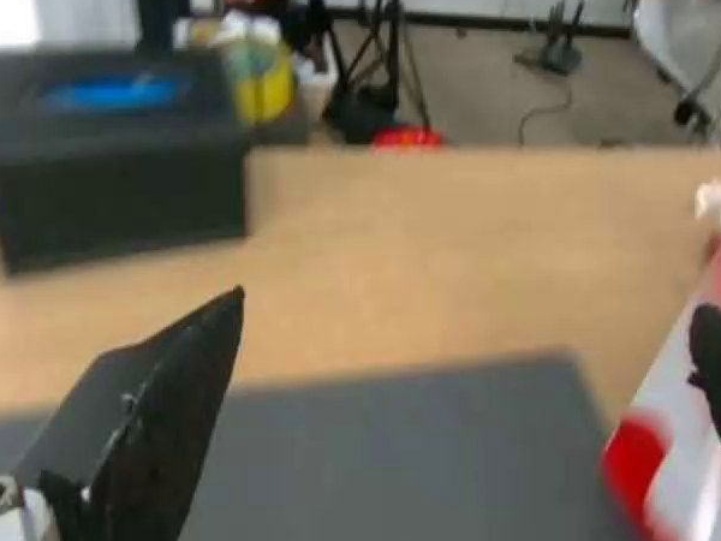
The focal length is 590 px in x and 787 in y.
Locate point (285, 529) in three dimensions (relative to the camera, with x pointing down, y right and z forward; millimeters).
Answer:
(125, -48, 375)

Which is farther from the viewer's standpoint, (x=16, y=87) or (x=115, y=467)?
(x=16, y=87)

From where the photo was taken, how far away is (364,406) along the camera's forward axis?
0.440 metres

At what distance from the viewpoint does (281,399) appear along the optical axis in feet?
1.439

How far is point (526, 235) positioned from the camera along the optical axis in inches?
23.48

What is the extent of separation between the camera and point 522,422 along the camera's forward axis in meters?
0.443

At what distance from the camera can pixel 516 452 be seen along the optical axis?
1.393ft

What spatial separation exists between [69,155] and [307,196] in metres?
0.213

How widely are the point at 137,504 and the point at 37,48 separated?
53.2 centimetres

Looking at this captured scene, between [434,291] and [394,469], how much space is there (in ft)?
0.520

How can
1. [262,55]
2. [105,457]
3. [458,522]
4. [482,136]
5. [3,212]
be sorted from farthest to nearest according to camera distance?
1. [482,136]
2. [262,55]
3. [3,212]
4. [458,522]
5. [105,457]

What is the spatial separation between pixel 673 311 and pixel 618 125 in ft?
8.159

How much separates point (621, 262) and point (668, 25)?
1.680 m

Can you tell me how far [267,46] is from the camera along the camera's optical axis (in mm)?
985

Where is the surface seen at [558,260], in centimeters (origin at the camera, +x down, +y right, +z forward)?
(-0.8, 19.8, 57.5)

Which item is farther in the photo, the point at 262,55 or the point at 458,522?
the point at 262,55

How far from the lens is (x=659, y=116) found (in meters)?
2.892

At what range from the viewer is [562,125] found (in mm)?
2713

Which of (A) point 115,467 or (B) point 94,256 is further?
(B) point 94,256

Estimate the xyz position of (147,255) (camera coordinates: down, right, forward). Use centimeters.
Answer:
(-0.9, -18.3, 53.0)

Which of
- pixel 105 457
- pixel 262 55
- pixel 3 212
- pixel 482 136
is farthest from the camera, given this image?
pixel 482 136

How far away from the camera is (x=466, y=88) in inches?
110.92

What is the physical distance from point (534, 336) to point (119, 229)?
0.358 m
